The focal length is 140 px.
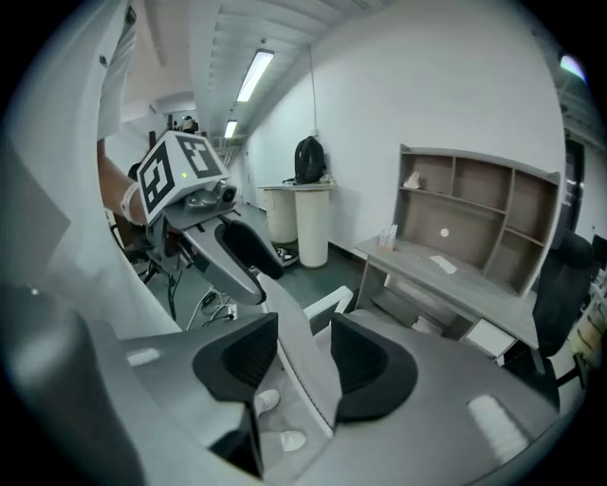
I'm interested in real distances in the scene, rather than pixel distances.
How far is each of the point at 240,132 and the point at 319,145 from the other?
3802 millimetres

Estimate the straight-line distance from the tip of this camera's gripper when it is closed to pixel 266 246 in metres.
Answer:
0.10

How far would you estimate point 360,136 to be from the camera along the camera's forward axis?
3.141ft

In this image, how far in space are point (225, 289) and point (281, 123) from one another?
2.62 metres

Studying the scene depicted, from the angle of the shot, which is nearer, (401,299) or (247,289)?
(247,289)

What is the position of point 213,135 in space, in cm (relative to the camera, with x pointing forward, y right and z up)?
(319.9, -262.1, 314.6)

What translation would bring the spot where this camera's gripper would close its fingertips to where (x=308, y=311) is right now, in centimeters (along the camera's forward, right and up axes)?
(46.7, 2.9, -24.0)

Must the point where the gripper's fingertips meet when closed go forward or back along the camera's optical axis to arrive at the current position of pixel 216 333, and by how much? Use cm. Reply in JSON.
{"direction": "back", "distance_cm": 4.7}

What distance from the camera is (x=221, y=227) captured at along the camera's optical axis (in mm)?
146

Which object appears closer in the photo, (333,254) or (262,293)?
(262,293)

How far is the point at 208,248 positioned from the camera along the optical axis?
11.7 cm

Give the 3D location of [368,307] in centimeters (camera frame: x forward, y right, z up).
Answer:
(100.7, 50.6, -50.1)

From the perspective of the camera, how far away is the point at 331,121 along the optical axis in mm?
1133

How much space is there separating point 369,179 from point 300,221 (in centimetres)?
67.1

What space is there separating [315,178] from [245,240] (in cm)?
136.0

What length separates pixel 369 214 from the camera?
3.705 feet

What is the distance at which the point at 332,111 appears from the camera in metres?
1.08

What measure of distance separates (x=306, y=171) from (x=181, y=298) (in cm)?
168.8

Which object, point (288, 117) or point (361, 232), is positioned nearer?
point (361, 232)

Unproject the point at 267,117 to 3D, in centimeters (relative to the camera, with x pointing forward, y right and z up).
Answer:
(218.7, -68.2, 240.8)

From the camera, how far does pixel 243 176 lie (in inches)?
196.01

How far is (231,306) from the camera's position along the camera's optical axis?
898mm

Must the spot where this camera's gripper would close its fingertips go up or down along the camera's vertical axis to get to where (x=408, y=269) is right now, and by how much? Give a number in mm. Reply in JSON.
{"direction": "down", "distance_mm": 69}

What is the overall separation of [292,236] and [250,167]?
323.3cm

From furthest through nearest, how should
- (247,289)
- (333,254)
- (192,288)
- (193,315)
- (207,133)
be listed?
(207,133), (333,254), (192,288), (193,315), (247,289)

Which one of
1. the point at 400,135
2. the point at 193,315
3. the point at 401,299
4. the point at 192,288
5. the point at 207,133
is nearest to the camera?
the point at 400,135

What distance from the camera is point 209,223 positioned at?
13.6 centimetres
